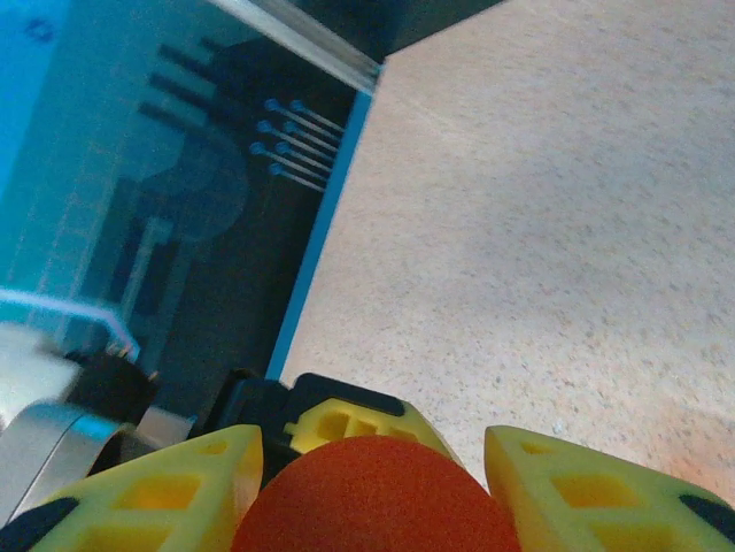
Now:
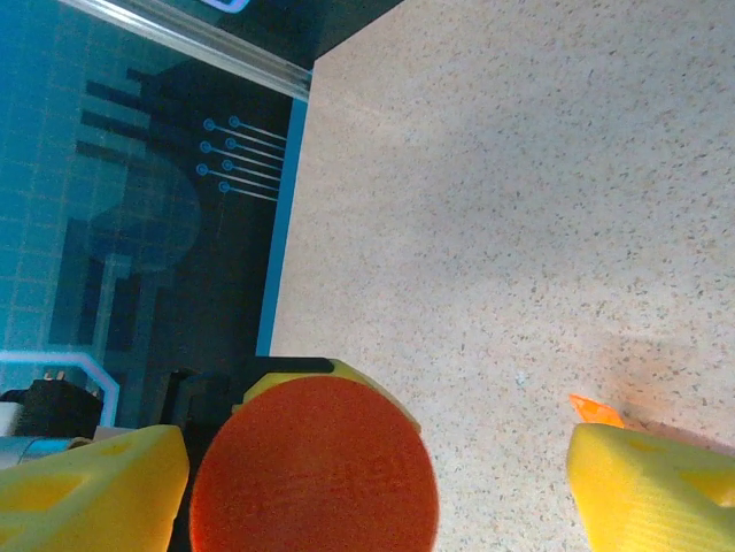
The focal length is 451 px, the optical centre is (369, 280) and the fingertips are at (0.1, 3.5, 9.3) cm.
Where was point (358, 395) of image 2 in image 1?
[448, 472]
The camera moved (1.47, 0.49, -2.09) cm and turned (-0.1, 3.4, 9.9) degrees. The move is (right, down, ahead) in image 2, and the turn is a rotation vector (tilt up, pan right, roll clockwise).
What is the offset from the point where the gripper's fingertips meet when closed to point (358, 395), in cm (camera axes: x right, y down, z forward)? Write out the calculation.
In image 1: (448, 472)
Lens distortion: small
Corrected for the turn = (448, 472) rotated by (0.1, -3.4, -9.9) degrees = (452, 455)
Disparity in x = 452 − 358 = 94 px
Pixels from centre = 452 − 369 = 83 px
Depth = (focal length × move right − pixels from centre × move ahead) / disparity = (451 × 1.47 − 83 × (-2.09)) / 94 = (662.97 − (-173.47)) / 94 = 836.44 / 94 = 8.9 cm
Right of the camera = (x − centre x) × depth / focal length = (358 − 369) × 8.9 / 451 = -0.2 cm
Down from the camera = (y − centre y) × depth / focal length = (395 − 280) × 8.9 / 451 = 2.3 cm
Offset = (right, down, depth) − fingertips = (-0.2, 2.3, 8.9) − (0.1, 3.5, 9.3) = (-0.3, -1.2, -0.4) cm
Would the fingertips close on that exact spot? maybe
